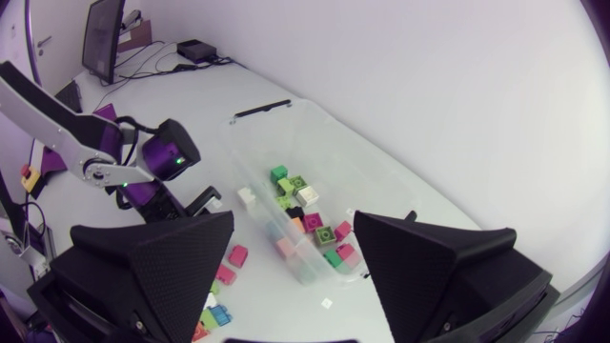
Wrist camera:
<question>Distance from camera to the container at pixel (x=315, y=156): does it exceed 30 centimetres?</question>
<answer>yes</answer>
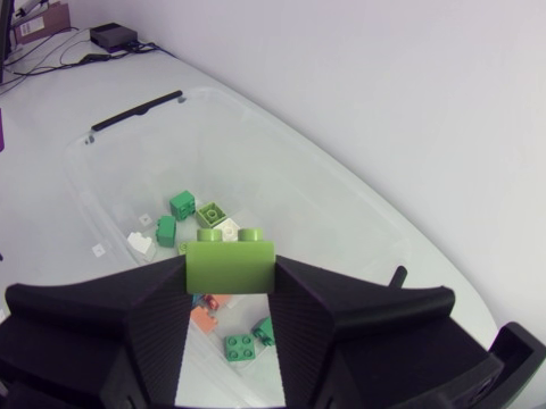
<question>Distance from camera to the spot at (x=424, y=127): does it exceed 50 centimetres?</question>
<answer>no</answer>
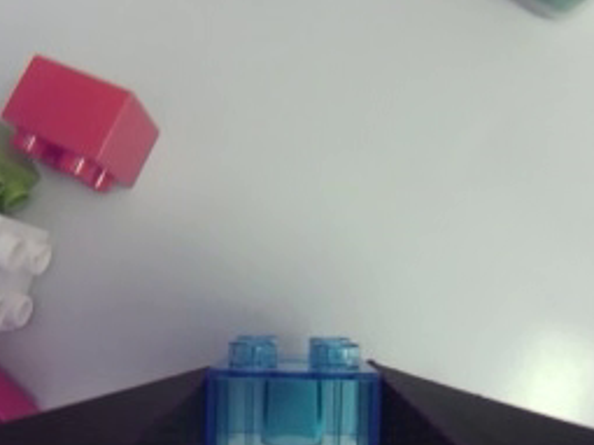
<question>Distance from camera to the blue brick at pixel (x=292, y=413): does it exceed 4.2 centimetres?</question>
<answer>yes</answer>
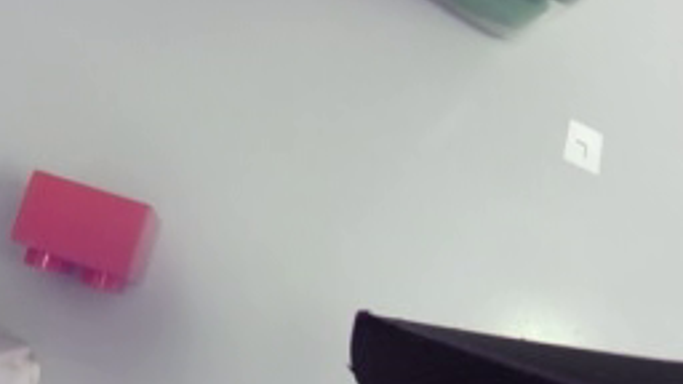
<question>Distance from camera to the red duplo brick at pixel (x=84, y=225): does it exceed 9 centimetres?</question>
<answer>yes</answer>
